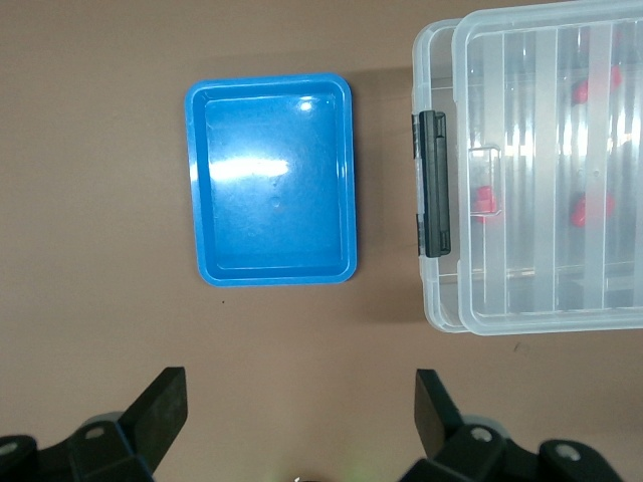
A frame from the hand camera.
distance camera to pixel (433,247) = 48 cm
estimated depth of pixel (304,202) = 65 cm
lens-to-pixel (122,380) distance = 71 cm
